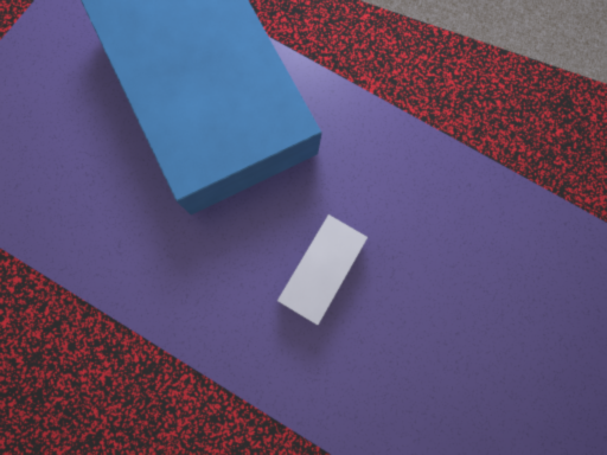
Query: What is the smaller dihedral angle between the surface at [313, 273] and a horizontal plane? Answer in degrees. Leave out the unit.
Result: 0
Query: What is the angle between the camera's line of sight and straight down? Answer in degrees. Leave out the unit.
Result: 11
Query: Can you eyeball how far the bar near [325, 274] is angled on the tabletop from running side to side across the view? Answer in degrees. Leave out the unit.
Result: 59
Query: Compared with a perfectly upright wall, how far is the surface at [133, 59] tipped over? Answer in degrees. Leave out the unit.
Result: 90
